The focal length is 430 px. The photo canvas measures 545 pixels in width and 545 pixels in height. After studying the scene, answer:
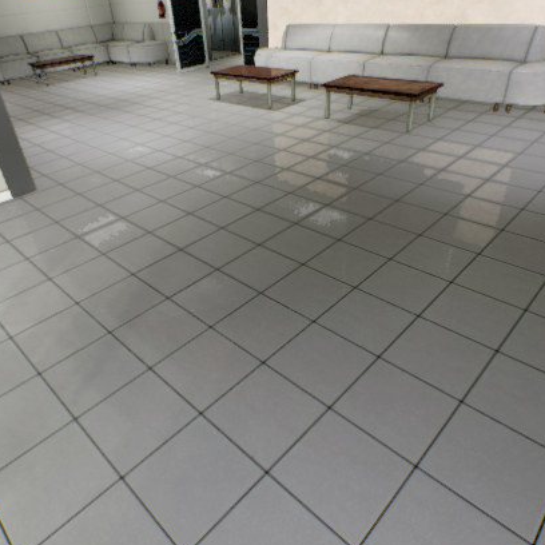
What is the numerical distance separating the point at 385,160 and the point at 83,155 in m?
4.27

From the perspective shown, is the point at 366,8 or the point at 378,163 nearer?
the point at 378,163

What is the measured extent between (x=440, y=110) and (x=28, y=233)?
6319mm

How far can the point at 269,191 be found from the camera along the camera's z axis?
15.6 feet

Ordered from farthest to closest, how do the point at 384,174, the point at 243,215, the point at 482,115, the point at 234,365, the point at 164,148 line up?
1. the point at 482,115
2. the point at 164,148
3. the point at 384,174
4. the point at 243,215
5. the point at 234,365

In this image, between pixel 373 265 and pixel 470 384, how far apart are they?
4.12ft

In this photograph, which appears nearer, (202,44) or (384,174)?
(384,174)

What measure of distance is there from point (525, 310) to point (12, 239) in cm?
446

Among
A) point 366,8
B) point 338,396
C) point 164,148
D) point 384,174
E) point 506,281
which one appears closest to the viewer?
point 338,396

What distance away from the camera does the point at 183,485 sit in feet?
6.67

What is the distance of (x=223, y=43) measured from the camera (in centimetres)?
1444

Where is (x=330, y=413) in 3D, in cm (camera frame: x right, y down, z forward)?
(31, 76, 234)

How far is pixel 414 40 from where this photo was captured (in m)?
7.63

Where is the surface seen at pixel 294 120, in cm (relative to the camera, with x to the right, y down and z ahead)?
(34, -250, 700)

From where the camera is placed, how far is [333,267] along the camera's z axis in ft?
11.4

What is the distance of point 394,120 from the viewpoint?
670 centimetres

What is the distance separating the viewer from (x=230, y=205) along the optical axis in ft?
14.8

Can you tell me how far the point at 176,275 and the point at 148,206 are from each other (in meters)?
1.46

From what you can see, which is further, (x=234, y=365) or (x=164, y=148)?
(x=164, y=148)

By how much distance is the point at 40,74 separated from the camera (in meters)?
12.8

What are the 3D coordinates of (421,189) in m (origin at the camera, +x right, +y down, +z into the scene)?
(1.57, -0.90, 4.62)

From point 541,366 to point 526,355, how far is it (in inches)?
3.7

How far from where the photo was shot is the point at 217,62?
41.4ft
